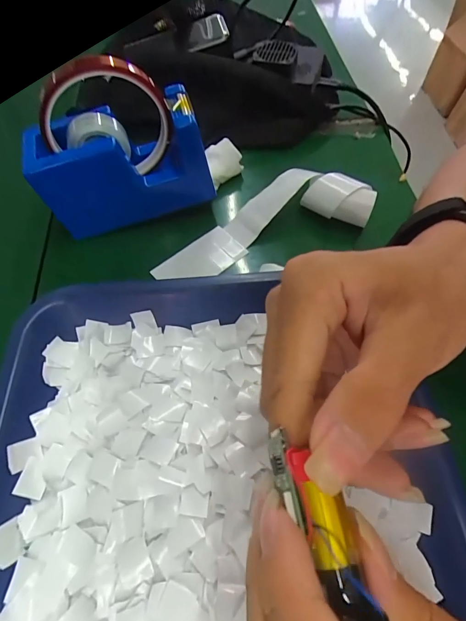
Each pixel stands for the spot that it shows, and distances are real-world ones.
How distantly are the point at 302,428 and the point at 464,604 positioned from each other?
140 millimetres

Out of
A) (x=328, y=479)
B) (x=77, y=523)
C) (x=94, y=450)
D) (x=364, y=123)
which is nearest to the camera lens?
(x=328, y=479)

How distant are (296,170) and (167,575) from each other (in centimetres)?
30.6

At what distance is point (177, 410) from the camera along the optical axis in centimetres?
21.8

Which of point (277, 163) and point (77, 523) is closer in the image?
point (77, 523)

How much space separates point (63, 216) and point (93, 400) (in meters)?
0.152

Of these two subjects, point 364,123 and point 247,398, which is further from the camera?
point 364,123

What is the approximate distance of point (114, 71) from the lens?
0.703ft

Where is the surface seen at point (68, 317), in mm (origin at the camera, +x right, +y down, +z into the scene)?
(-114, 5, 237)

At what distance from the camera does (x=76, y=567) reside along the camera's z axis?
0.565 ft

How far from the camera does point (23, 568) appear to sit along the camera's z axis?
0.564 feet

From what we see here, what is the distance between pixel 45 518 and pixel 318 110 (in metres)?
0.421

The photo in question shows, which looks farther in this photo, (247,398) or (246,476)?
(247,398)

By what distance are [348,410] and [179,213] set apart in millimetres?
250

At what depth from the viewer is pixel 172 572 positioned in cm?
16.8

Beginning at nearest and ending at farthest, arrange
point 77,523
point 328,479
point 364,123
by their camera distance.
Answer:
point 328,479
point 77,523
point 364,123

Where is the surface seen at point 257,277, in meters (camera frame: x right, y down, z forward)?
(0.017, -0.023, 0.241)

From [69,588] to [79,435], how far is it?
0.073 meters

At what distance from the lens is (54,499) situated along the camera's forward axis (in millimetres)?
189

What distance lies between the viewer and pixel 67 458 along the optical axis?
202 mm

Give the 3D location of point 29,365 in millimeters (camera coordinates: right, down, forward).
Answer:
(-129, 35, 217)

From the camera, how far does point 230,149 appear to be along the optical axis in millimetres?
321

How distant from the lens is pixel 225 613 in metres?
0.157
